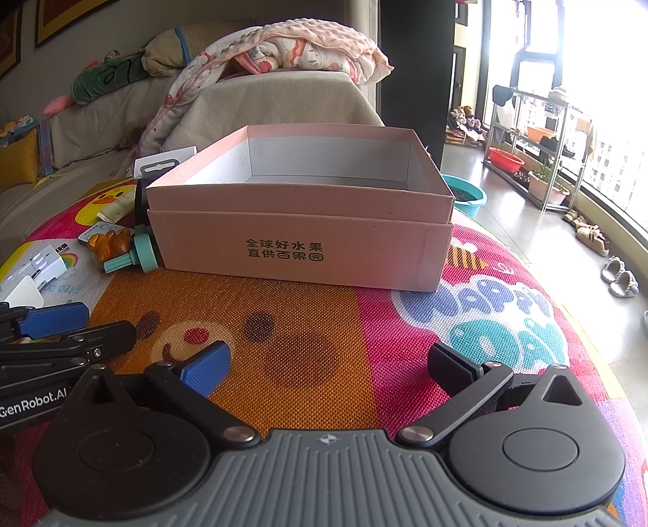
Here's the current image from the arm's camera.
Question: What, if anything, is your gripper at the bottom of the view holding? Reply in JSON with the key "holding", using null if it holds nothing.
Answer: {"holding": null}

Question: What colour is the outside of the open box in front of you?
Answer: Light pink

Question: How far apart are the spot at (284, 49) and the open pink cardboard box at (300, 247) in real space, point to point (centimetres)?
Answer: 40.3

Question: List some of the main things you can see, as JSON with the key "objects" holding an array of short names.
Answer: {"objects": ["box", "sofa", "colourful mat", "metal shelf rack", "shoes", "plant pots", "window", "gripper"]}

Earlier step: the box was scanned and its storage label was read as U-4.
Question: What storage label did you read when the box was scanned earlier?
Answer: The storage label read earlier was U-4.

